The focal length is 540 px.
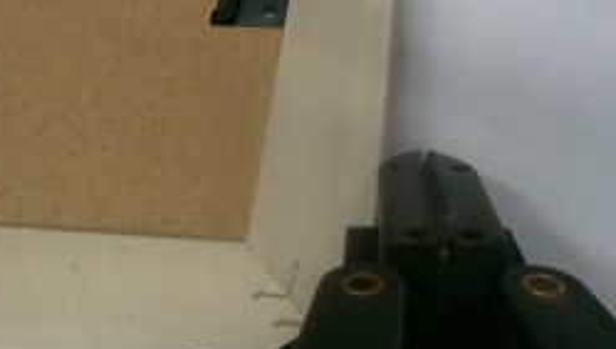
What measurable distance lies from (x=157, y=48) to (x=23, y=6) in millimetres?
47

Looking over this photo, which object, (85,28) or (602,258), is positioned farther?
(85,28)

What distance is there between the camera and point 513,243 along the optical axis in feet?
0.263

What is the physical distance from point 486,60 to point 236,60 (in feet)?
0.205

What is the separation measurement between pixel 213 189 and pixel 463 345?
65 mm

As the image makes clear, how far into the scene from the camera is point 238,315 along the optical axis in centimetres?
10.0

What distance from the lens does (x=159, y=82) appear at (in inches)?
5.59

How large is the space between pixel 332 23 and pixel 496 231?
0.074 meters

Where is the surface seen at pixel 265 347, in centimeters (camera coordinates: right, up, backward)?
(-0.7, -3.1, -9.6)

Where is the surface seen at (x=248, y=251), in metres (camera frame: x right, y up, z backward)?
(-0.011, -0.015, -0.108)

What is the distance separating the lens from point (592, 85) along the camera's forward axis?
119 mm

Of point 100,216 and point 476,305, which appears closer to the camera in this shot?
point 476,305

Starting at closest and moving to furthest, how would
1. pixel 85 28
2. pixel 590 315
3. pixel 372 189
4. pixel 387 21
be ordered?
pixel 590 315 → pixel 372 189 → pixel 387 21 → pixel 85 28

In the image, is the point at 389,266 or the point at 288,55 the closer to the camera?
the point at 389,266

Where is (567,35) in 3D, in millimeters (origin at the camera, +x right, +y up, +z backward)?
(64, 34, -125)

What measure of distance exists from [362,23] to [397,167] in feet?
0.149

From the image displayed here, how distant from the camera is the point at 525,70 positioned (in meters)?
0.123

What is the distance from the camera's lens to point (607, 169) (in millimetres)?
110

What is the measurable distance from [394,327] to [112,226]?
0.078 meters

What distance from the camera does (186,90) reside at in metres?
0.139

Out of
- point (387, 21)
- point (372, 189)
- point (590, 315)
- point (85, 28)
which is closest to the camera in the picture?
point (590, 315)

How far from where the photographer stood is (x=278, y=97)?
0.419 ft

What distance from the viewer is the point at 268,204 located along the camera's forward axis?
11.3 cm
